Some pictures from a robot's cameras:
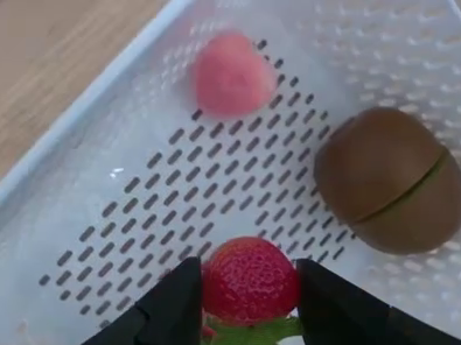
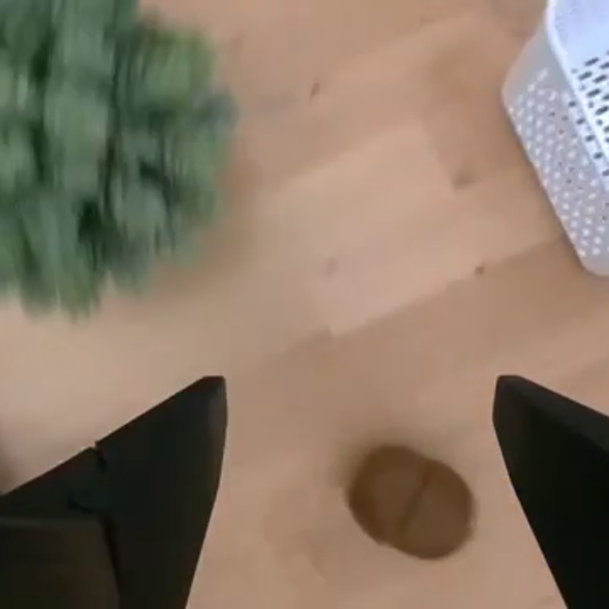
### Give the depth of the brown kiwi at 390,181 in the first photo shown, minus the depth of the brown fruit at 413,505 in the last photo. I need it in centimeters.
-16.0

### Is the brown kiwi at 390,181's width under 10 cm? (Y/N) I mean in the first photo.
Y

